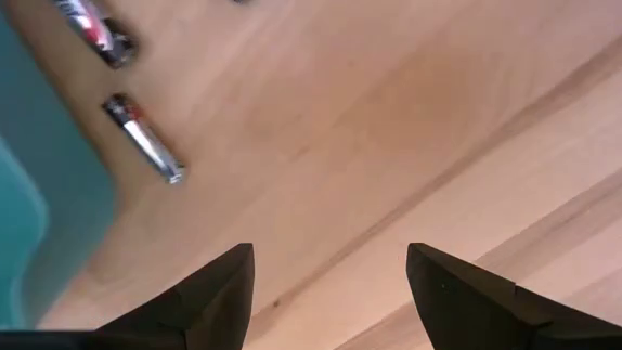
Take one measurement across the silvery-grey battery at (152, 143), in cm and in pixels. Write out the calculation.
Physical size ≈ 4.4 cm
Edge pixels: (110, 96), (182, 178)
Size in the image = √((182 − 110)² + (178 − 96)²) = 109 px
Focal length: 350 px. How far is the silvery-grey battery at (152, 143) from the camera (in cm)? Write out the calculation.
Depth = focal length × physical size ÷ size in the image = 350 × 4.4 ÷ 109 = 14.1 cm
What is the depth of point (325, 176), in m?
0.153
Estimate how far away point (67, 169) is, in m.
0.131
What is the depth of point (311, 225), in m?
0.164
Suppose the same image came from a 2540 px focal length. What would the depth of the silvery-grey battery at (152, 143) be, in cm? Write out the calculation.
Depth = focal length × physical size ÷ size in the image = 2540 × 4.4 ÷ 109 = 102.5 cm
